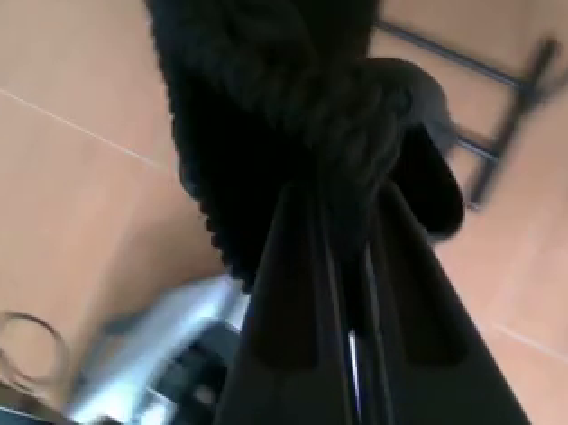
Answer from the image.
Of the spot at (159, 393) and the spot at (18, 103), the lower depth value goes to the spot at (159, 393).
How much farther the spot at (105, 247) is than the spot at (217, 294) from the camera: 0.30 m.
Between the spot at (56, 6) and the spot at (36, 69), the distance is 0.16 m.
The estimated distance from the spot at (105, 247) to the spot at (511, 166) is 0.92 m.
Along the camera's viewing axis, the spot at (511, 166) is 1.25 m out.
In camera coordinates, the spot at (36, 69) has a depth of 1.41 m.
